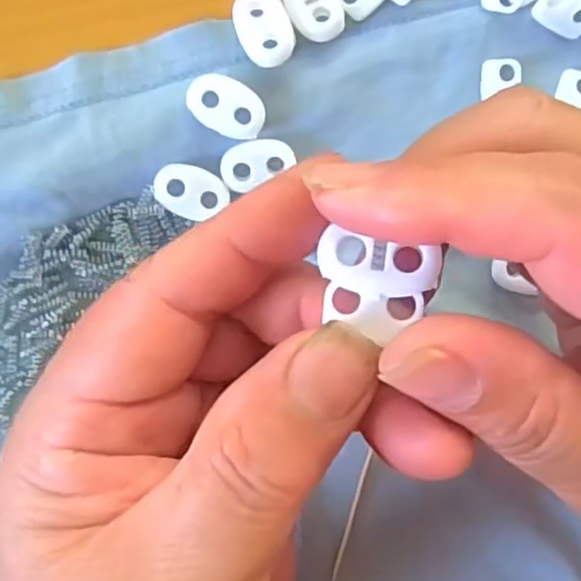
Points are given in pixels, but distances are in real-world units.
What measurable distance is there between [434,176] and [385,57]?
10.4 centimetres

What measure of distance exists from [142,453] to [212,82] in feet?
0.360

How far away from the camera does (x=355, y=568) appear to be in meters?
0.219

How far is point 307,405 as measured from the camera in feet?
0.389

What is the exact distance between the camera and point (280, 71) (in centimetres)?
19.7

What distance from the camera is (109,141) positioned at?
0.642ft

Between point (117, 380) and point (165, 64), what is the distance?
0.112 m

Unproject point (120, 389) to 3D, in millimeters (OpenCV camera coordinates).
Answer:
(-30, 18, 124)

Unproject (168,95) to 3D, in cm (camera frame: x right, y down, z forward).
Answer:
(-3.5, -5.7, 19.8)

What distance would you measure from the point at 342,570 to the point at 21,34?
193 mm

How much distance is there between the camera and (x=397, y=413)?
0.124m

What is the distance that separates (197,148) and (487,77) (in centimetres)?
9.0

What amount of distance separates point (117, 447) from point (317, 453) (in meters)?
0.037

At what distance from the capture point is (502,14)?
195 mm

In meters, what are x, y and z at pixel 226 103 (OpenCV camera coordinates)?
(-0.018, -0.054, 0.193)

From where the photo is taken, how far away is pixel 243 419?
118 mm

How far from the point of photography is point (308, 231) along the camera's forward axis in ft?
0.403

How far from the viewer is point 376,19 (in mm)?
197
